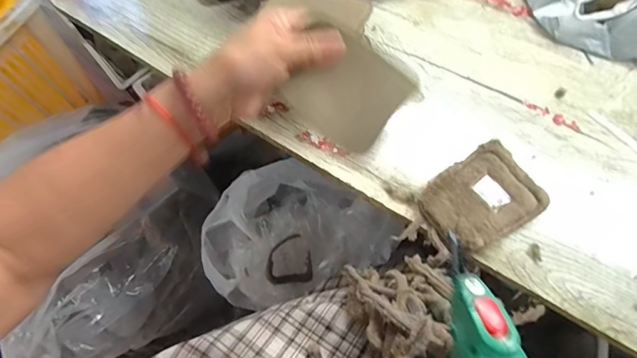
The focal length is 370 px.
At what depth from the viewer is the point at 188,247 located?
72.1 centimetres

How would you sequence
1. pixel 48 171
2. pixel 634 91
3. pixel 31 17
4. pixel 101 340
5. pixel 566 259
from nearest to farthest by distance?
pixel 48 171, pixel 566 259, pixel 634 91, pixel 101 340, pixel 31 17

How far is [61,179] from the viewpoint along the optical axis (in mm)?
261

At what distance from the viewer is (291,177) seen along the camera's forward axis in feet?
2.445

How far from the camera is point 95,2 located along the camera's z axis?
0.567 meters

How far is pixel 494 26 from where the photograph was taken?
532 millimetres

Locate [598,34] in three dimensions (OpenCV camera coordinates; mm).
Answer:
(373, -192, 494)

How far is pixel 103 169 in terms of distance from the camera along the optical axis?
0.880 ft

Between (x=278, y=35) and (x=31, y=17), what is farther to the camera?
(x=31, y=17)

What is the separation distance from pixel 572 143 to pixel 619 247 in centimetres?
12.8

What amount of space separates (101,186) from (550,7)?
591 mm

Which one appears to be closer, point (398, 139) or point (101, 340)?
point (398, 139)

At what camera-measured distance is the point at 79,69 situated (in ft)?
3.235

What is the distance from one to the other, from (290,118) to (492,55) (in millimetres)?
293

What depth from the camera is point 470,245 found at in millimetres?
379

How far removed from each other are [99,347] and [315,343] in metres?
0.529

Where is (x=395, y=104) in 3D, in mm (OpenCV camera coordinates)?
(65, -63, 314)

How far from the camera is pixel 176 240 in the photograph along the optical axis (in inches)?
28.08

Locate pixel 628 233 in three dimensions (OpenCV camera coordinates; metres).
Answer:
(0.334, 0.058, 0.398)

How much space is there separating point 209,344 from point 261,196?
409 millimetres

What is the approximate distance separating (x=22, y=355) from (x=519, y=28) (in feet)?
3.064

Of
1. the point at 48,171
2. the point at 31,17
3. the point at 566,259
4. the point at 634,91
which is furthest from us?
the point at 31,17

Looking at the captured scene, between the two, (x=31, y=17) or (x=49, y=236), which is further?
(x=31, y=17)
